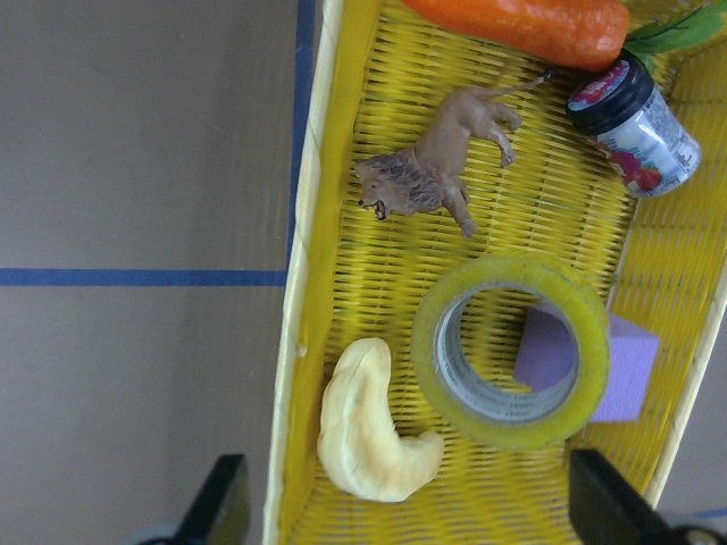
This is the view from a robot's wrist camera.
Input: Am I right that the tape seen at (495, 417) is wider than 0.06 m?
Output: yes
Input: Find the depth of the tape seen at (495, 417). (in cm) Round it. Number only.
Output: 29
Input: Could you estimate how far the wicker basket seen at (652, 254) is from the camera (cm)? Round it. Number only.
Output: 34
